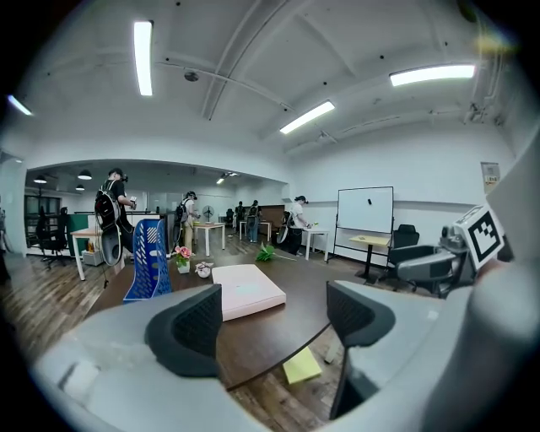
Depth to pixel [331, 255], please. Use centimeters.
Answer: 307.1 centimeters
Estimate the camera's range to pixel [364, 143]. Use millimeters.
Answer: 2249 millimeters
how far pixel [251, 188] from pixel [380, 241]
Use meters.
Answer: 5.322 meters
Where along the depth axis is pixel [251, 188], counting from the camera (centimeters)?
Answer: 580.9 centimeters
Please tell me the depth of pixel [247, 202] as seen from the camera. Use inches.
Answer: 230.7 inches
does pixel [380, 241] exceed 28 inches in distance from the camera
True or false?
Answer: true
